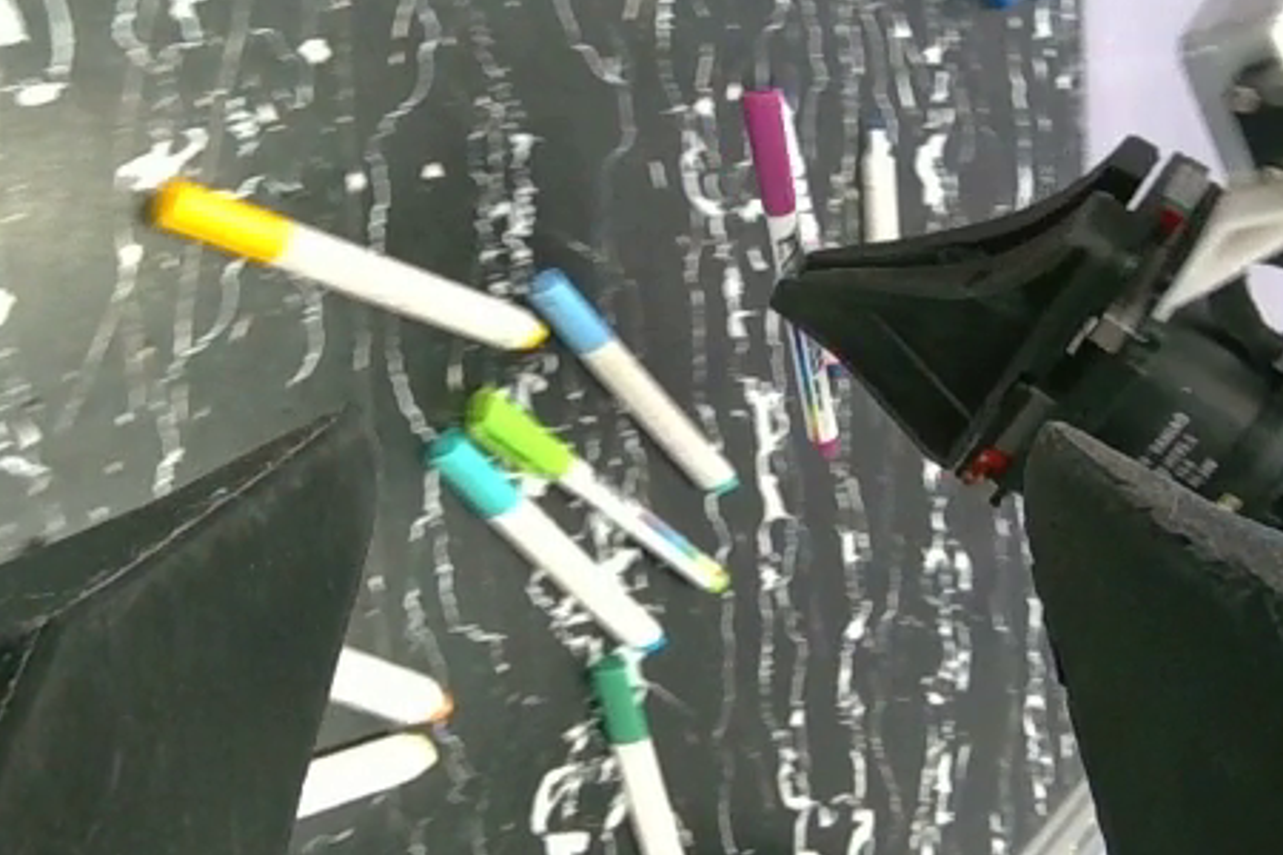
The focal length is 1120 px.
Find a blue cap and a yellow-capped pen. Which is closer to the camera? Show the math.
Blue cap: at (551, 292), depth ≈ 35.6 cm
Yellow-capped pen: at (223, 220), depth ≈ 26.7 cm
Depths: 26.7 < 35.6
Closer: yellow-capped pen
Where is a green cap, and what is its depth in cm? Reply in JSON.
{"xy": [503, 426], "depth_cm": 33.7}
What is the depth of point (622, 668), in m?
0.383
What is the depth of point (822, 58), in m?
0.498
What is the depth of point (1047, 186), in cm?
71.1
